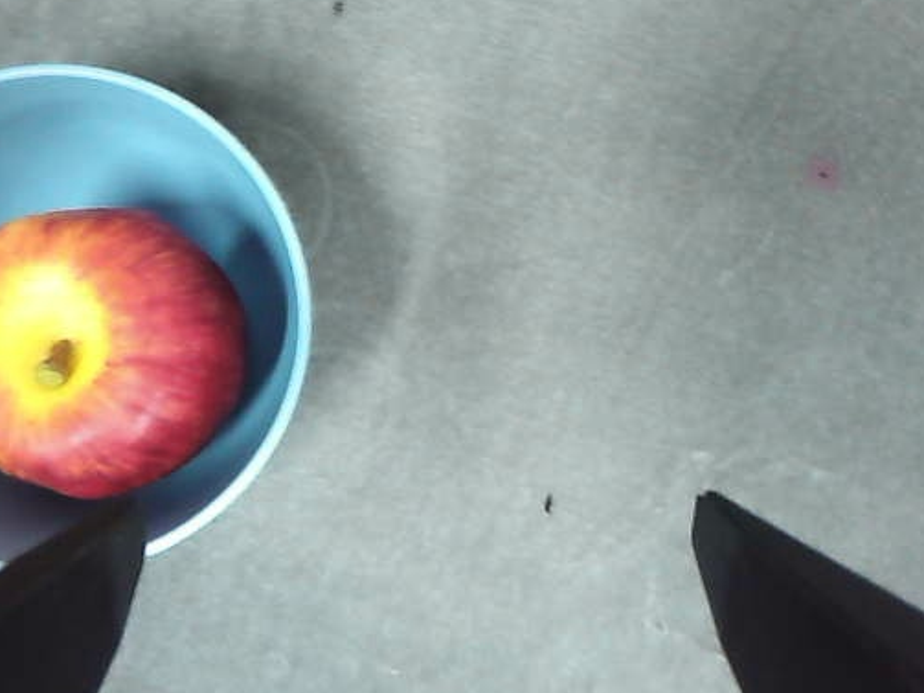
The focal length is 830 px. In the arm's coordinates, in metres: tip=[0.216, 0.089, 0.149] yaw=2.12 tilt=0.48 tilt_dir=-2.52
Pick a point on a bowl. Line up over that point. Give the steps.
Bowl: at (214, 197)
Where the gripper would land: (435, 467)
Error right in the picture: about -0.063 m
Error up in the picture: about 0.076 m
Picture right, in the arm's axes = (cos(yaw), sin(yaw)) = (cos(2.12), sin(2.12)) = (-0.522, 0.853)
Picture up, in the arm's axes = (-sin(yaw), cos(yaw)) = (-0.853, -0.522)
Move = error right * picture right + error up * picture up = -0.063 * (-0.522, 0.853) + 0.076 * (-0.853, -0.522) = (-0.032, -0.093) m
Goal = tip + move = (0.216, 0.089) + (-0.032, -0.093) = (0.184, -0.004) m
Length of the move = sqrt((-0.032)^2 + (-0.093)^2) = 0.098 m
Lined up before moving (within 0.02 m)? 0.098 >= 0.02, so no
